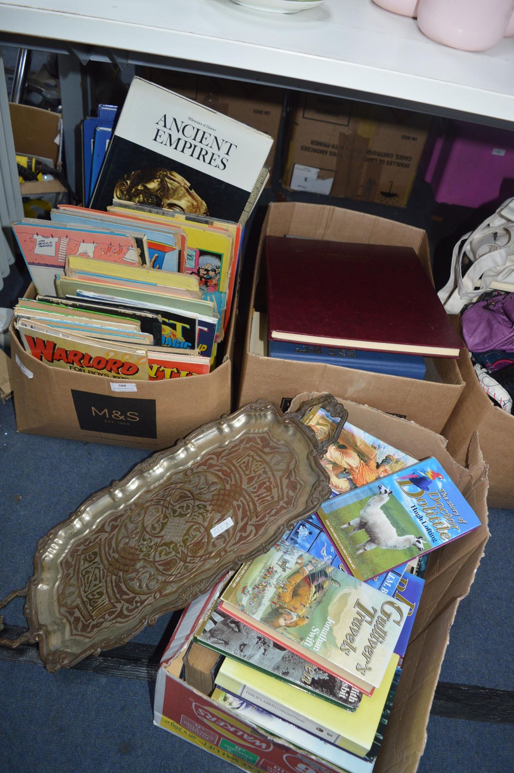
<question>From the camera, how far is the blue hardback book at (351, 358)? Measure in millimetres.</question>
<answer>1197 mm</answer>
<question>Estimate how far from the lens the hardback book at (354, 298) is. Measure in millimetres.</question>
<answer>1265 mm</answer>
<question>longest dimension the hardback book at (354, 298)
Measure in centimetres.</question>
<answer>36.3 cm</answer>
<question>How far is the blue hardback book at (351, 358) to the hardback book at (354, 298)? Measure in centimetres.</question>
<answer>12.9 cm</answer>
